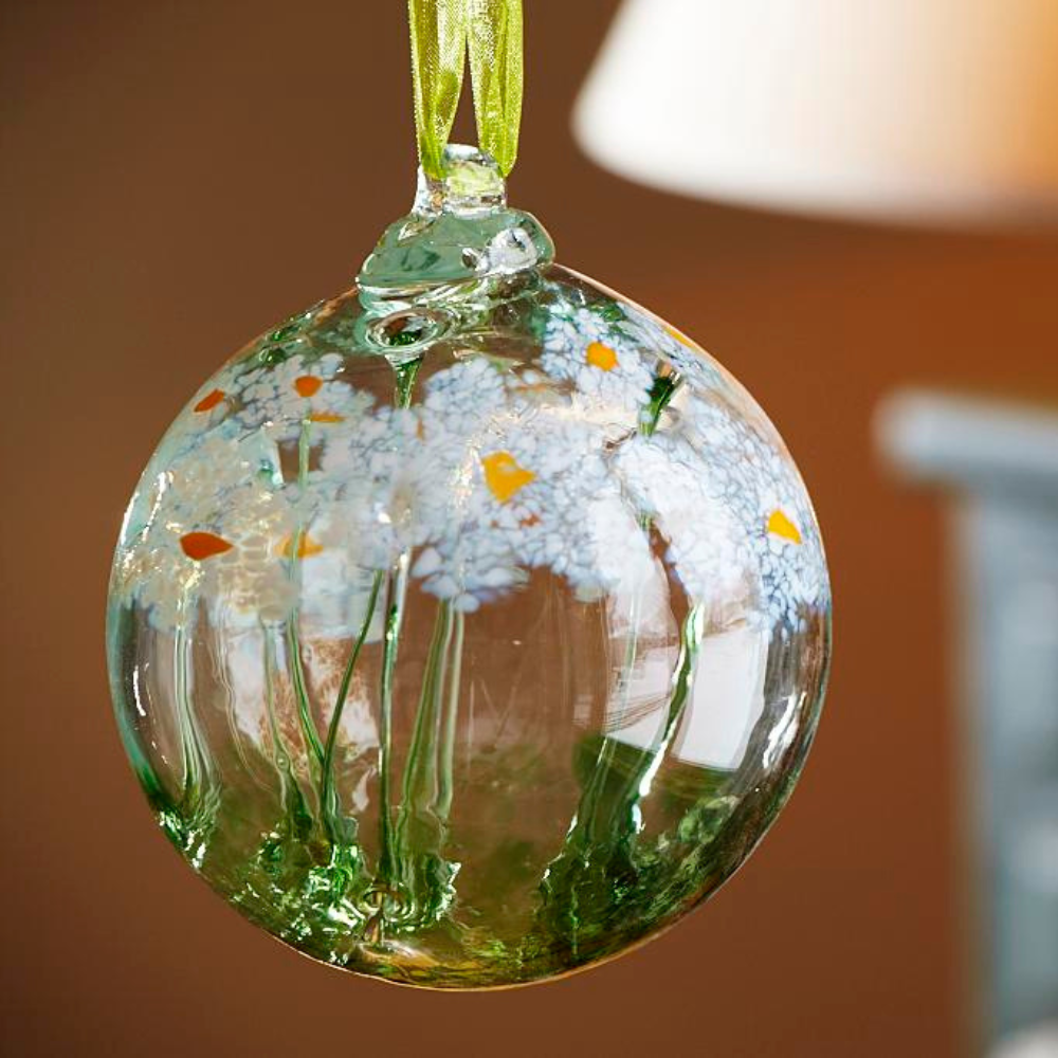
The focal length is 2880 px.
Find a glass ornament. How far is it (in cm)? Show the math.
Location: (470, 610)
Edges: (438, 985), (495, 166)
Size in pixels = √((495 − 438)² + (985 − 166)²) = 821 px
Physical size ≈ 11.3 cm
Distance from the camera = focal length × physical size ÷ size in pixels = 2880 × 11.3 ÷ 821 = 39.6 cm
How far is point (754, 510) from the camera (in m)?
0.405
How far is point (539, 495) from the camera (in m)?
0.386
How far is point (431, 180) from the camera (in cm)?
42.0
